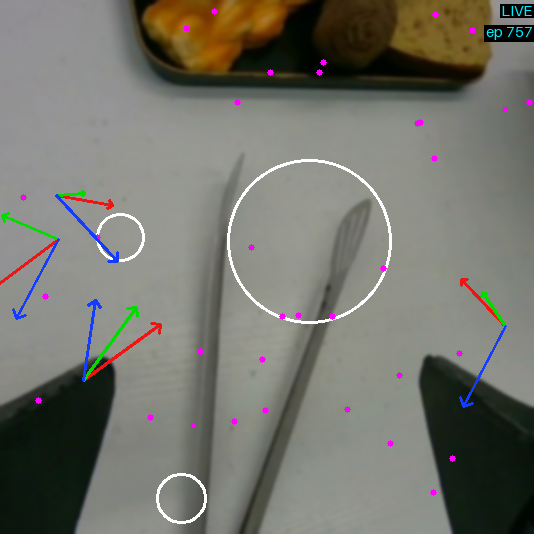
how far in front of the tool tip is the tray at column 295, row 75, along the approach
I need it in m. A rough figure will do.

0.30 m.

